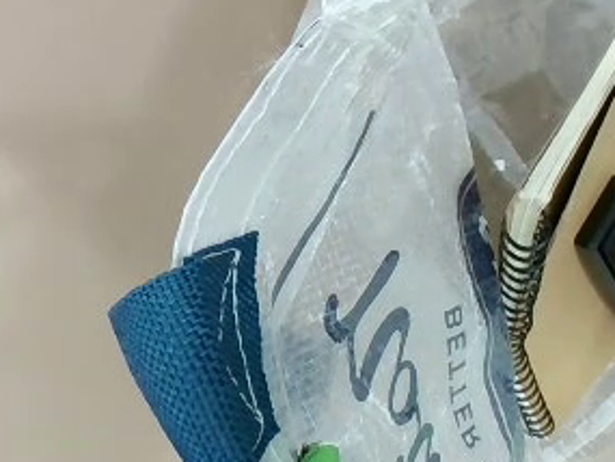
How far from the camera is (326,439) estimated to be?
13.8 centimetres

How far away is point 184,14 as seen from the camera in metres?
0.347

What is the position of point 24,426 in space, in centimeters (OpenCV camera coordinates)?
(-14.0, 9.3, 35.8)

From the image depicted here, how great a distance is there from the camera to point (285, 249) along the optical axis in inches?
5.15

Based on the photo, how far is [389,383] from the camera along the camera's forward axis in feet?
0.499

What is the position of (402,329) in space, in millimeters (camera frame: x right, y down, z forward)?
(19, 20, 154)

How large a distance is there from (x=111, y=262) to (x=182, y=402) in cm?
24.8

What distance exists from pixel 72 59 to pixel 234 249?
256 millimetres

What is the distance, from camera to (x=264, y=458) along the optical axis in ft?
0.408

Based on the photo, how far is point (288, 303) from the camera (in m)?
0.132

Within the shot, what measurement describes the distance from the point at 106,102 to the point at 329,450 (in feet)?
0.831

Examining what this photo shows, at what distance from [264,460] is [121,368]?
25.2 centimetres

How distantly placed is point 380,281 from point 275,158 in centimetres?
3.6

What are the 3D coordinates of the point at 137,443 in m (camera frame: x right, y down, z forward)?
(-0.085, 0.103, 0.365)

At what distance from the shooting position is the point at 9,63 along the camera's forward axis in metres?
0.341

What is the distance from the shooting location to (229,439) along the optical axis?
120mm

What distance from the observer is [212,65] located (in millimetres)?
351

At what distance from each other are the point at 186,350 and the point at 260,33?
10.19 inches
